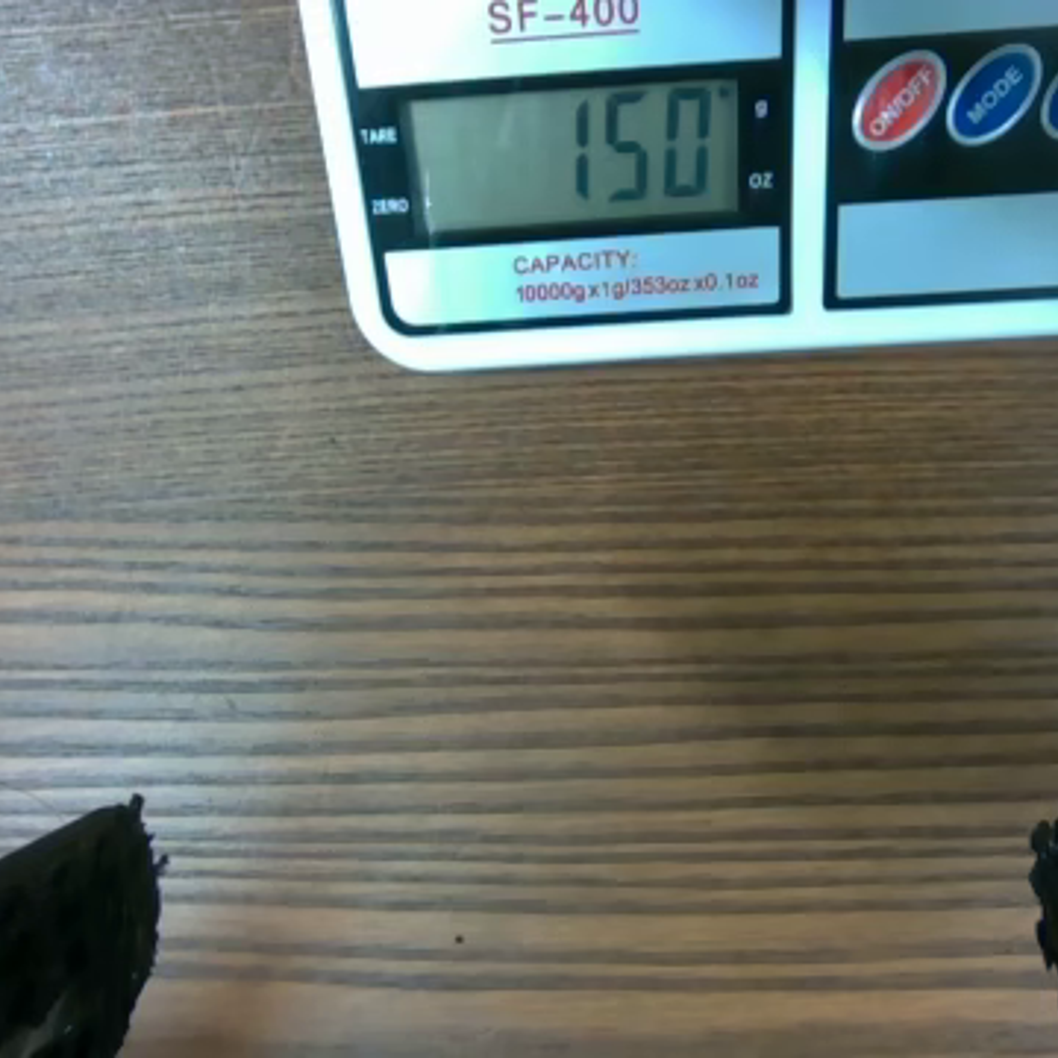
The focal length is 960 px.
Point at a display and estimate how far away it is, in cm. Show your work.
Position in the image: (536, 160)
Opposite edges: (415, 168), (735, 146)
Size in pixels = √((735 - 415)² + (168 - 146)²) = 321 px
True size ≈ 5.0 cm
Depth = focal length × true size / size in pixels = 960 × 5.0 / 321 = 15.0 cm
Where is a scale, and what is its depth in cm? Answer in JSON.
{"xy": [653, 177], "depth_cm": 15.1}
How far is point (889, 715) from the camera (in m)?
0.200
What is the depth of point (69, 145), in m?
0.168
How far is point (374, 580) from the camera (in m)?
0.193
